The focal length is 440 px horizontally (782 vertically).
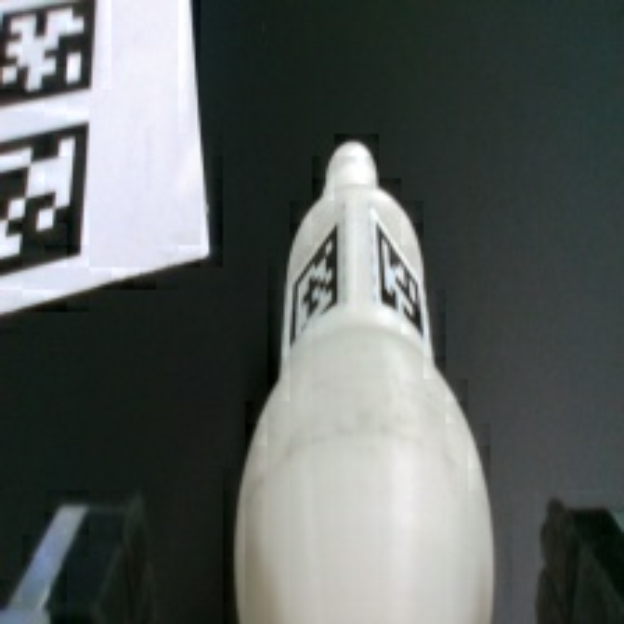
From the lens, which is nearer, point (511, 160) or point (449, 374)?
point (449, 374)

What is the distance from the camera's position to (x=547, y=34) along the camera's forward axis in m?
0.243

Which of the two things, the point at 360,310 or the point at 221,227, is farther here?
the point at 221,227

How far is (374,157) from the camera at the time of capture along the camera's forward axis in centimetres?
20.3

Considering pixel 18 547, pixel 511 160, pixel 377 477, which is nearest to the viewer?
pixel 377 477

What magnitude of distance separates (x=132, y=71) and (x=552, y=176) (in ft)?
0.668

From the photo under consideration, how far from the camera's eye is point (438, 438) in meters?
0.087

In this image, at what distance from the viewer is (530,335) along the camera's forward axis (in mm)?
169

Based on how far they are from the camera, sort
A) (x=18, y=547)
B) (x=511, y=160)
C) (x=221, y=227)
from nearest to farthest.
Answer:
(x=18, y=547), (x=221, y=227), (x=511, y=160)

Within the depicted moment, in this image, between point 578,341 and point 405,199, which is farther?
point 405,199

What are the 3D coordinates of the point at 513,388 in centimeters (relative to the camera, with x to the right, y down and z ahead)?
(7.2, 1.7, 16.0)

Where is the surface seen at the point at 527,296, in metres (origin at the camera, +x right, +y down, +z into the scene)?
(0.084, -0.002, 0.176)

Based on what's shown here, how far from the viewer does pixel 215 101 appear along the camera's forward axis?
8.40 inches

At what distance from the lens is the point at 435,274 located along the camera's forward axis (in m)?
0.179

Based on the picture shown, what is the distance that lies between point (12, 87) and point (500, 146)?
234 millimetres

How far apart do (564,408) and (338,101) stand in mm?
124

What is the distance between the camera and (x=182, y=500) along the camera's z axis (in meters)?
0.142

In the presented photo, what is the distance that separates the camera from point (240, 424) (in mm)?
152

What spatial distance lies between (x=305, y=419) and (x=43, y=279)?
134 millimetres

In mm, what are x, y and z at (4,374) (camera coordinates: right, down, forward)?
(-111, 13, 156)

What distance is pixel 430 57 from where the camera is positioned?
23.2 cm

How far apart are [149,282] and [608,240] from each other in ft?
0.629

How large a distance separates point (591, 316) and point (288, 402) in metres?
0.139
